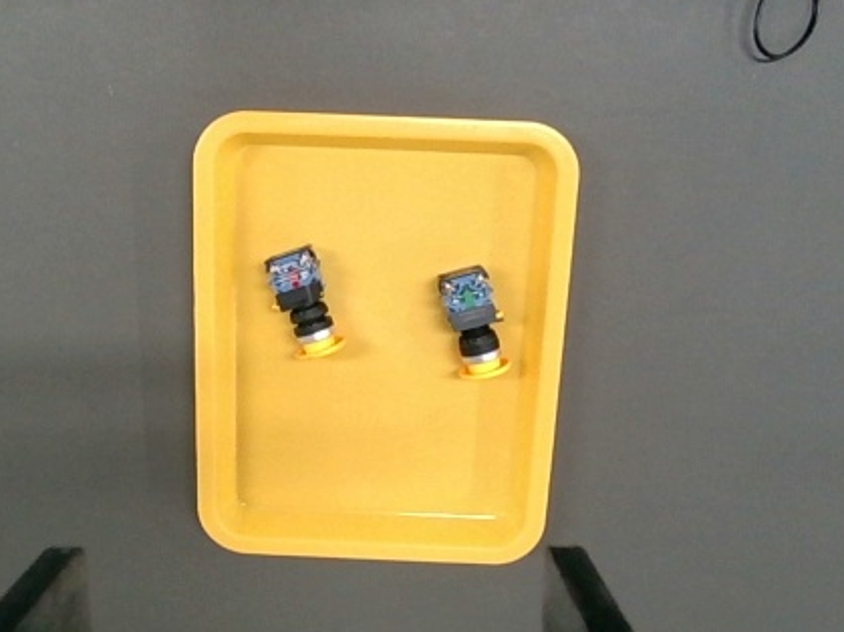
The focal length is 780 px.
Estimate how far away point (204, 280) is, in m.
0.555
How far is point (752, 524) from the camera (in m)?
0.613
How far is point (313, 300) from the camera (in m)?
0.551
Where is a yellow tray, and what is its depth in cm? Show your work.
Position in the image: (361, 453)
Edges: (369, 556), (388, 118)
Span in pixels = √((388 − 369)² + (556 − 118)²) = 438 px
Real span ≈ 33.0 cm
Depth = focal length × real span ÷ span in pixels = 780 × 33.0 ÷ 438 = 58.8 cm
